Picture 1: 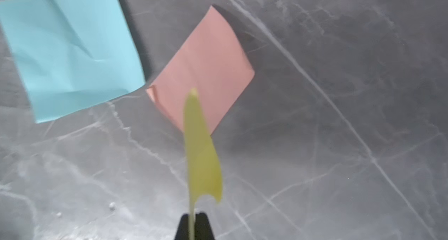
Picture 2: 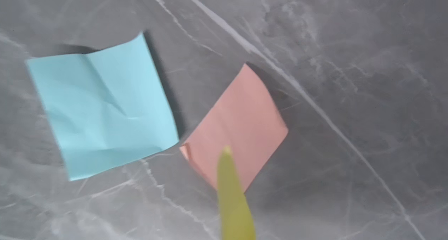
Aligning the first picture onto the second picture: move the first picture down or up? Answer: Down
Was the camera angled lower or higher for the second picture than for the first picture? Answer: Higher
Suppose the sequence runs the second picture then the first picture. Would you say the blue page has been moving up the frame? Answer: Yes
